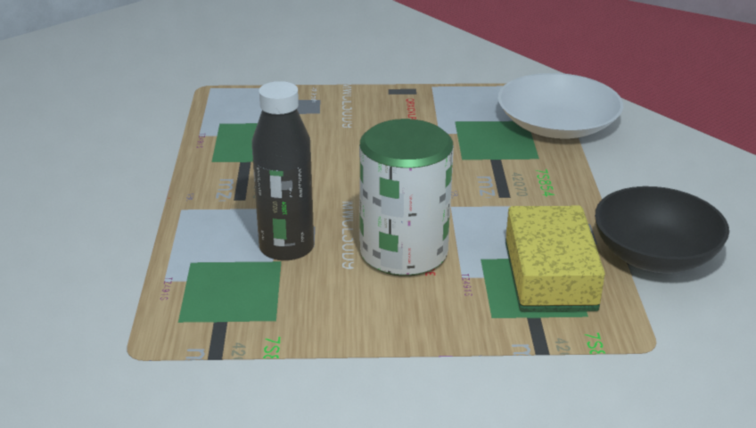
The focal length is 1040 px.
Along the viewing direction, how far away is the bowl at (661, 228)? I need it in cm. Round it. Write numbers in words. ninety centimetres
depth of the bottle at (283, 175)
I need it in cm. Round it. Write numbers in words. eighty-two centimetres
I'd like the distance from the camera to the point at (663, 209). I need it in cm. Round it. Write numbers in words. ninety centimetres
Camera distance of the can at (405, 196)? I need it in cm. Round it. Write numbers in words. eighty centimetres
Which is closer: the sponge at (554, 259), the point at (319, 126)? the sponge at (554, 259)
Compute the depth of the point at (181, 160) in camera coordinates. I need it in cm. Round it. Write numbers in words. one hundred centimetres
